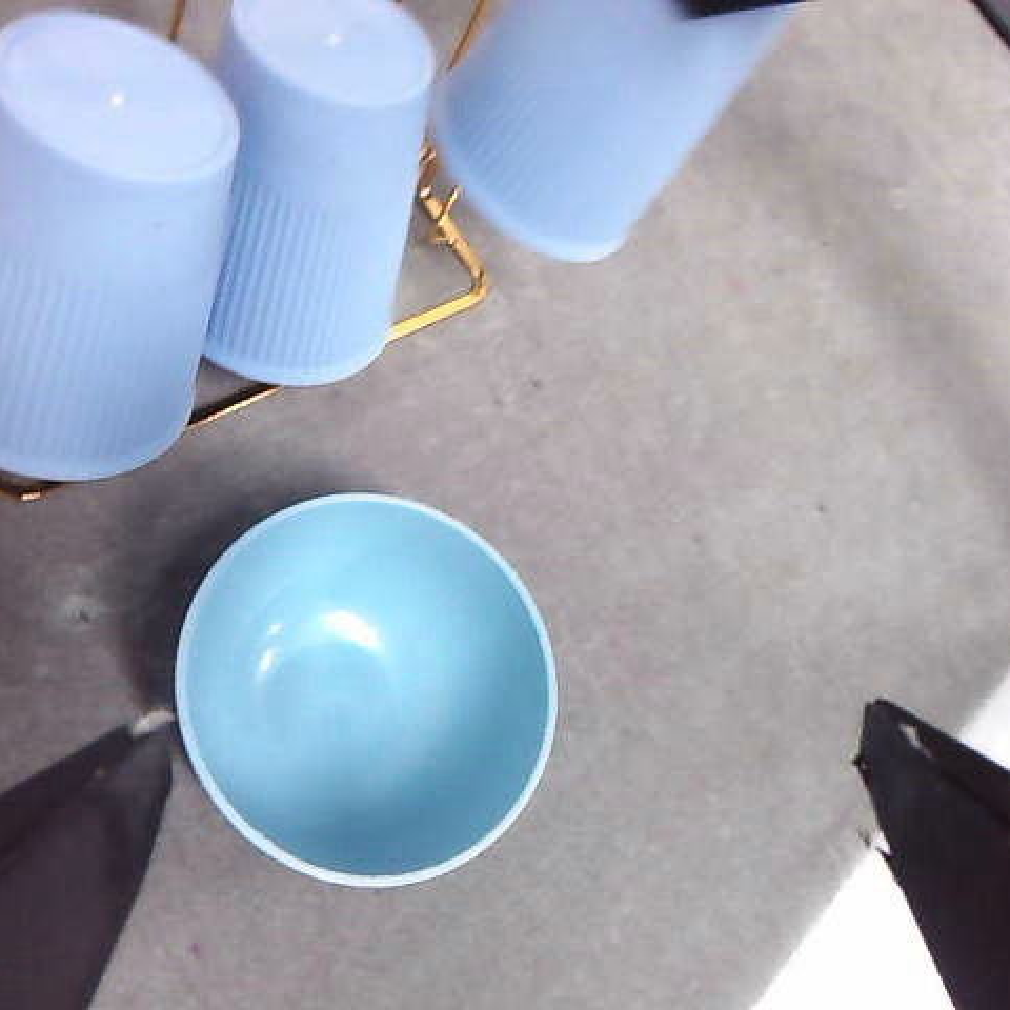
Operator: Is the bowl more than 6 cm wide, edge to edge?
1) No
2) Yes
Robot: 2)
Operator: What's the camera's distance to the bowl?
1) 34.1 cm
2) 18.7 cm
3) 10.2 cm
4) 5.6 cm
Robot: 1)
